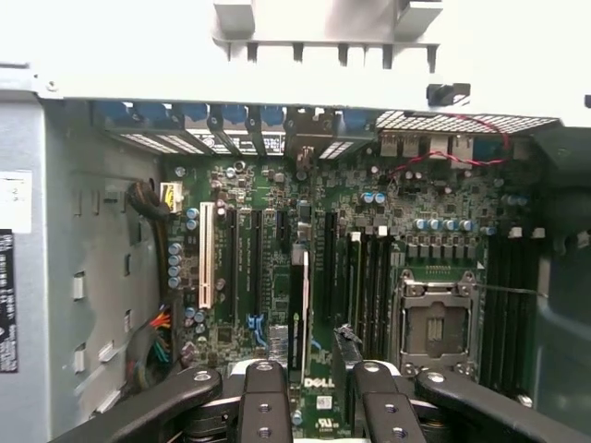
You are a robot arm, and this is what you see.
The distance between the lens and the green motherboard at (278, 198) is twelve inches.
Looking through the camera, the surface at (210, 166) is about twelve inches away.
The actual distance between the green motherboard at (278, 198) and the surface at (559, 50) is close to eleven inches.
